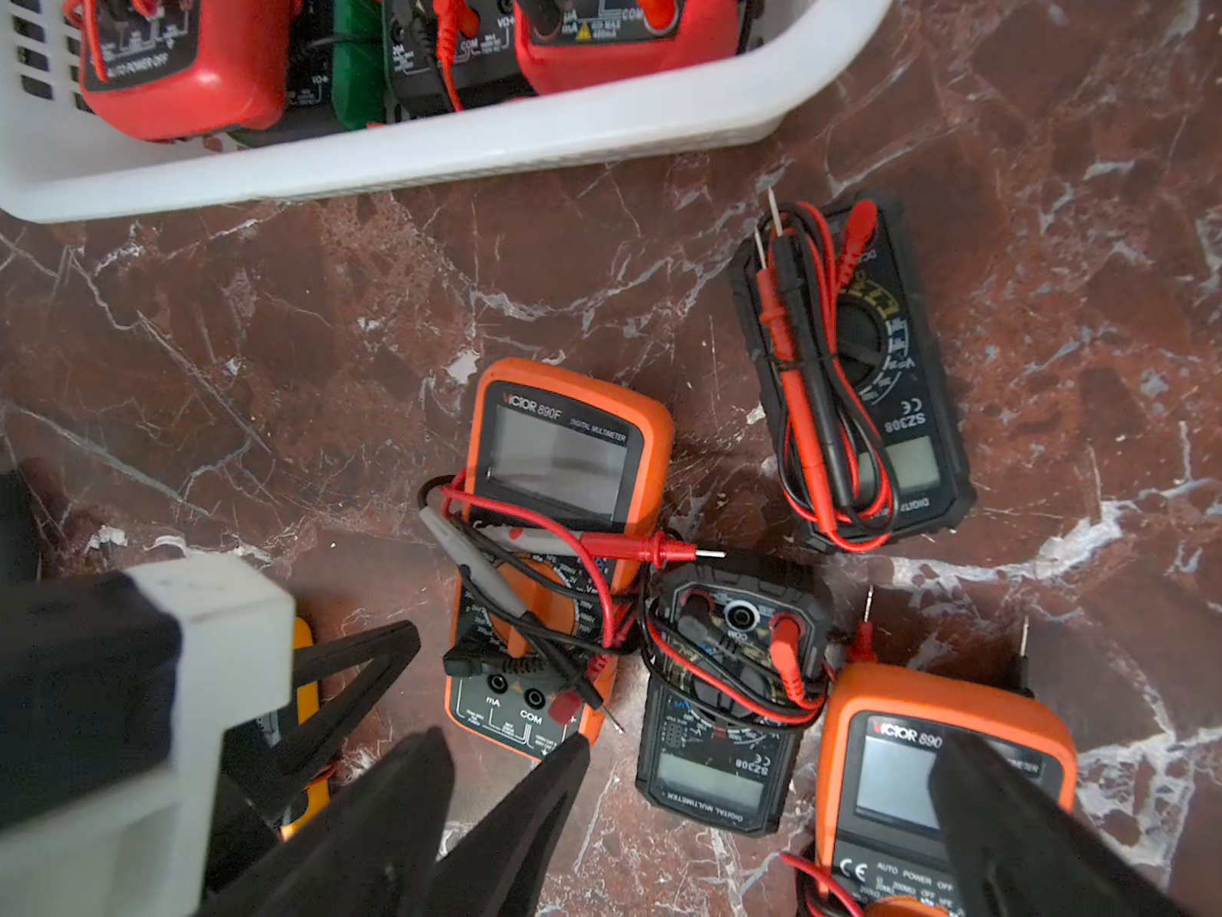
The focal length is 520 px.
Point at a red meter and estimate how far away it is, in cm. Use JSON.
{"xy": [594, 43], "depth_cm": 16.8}
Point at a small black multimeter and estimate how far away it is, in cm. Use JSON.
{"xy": [716, 766], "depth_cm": 21.7}
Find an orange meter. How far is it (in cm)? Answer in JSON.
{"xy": [895, 711], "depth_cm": 18.4}
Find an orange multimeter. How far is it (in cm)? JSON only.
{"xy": [569, 437], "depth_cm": 20.2}
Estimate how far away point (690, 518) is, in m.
0.24
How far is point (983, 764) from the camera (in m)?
0.08
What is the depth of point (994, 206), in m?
0.19
